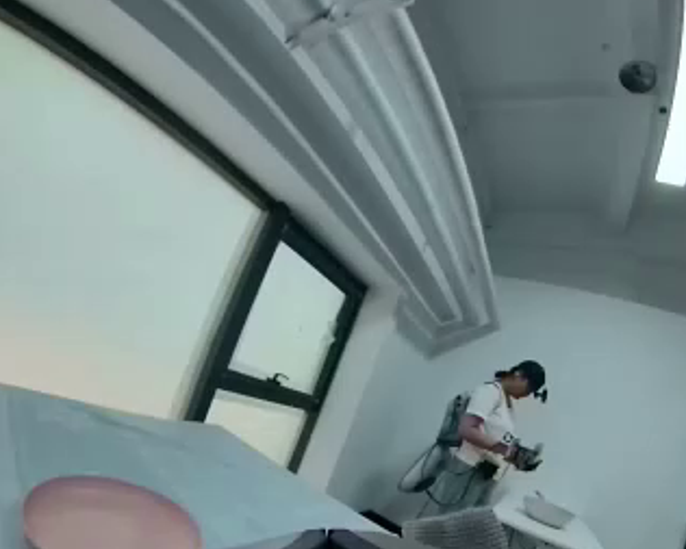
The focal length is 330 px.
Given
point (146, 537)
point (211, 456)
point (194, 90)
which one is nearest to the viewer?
point (146, 537)

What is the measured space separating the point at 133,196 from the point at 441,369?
8.288ft

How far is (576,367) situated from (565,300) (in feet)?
1.91

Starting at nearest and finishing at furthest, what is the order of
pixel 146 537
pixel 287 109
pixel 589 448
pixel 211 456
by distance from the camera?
pixel 146 537 → pixel 211 456 → pixel 287 109 → pixel 589 448

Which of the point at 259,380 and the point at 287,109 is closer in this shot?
the point at 287,109

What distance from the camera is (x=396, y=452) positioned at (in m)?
2.45

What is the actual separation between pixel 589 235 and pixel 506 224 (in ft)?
2.52

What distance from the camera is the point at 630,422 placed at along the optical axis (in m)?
1.82

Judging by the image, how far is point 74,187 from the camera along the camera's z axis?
0.97m

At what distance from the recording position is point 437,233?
1.81 metres

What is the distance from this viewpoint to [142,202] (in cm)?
118.2

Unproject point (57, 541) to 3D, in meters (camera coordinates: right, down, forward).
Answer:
(-0.347, 0.292, 0.222)

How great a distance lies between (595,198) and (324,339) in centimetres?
252.8

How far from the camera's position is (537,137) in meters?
2.30

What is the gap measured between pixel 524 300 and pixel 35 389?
323.4 centimetres

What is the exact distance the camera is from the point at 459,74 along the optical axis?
2.13 m

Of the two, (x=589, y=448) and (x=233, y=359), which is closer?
(x=233, y=359)

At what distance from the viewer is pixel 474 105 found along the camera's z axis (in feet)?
7.55

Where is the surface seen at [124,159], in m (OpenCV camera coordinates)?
(-0.795, -0.471, 1.113)

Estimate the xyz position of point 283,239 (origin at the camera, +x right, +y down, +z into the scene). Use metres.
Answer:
(-0.307, -0.186, 1.725)

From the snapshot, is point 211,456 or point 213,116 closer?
point 211,456

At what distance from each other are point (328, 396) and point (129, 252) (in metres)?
1.43

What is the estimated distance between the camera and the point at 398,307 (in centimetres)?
217.8
